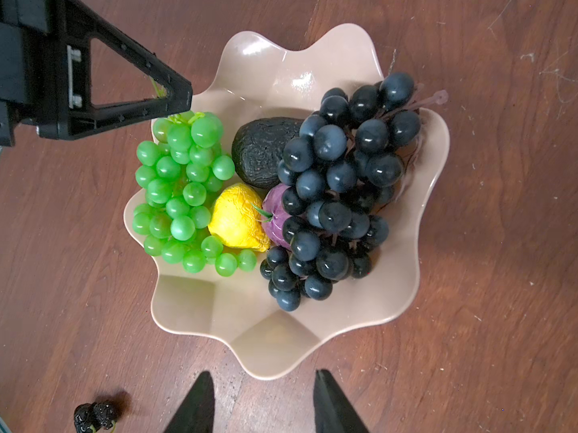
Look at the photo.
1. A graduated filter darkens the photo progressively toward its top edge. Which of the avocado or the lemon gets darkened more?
the avocado
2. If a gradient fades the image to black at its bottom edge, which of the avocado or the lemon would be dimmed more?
the lemon
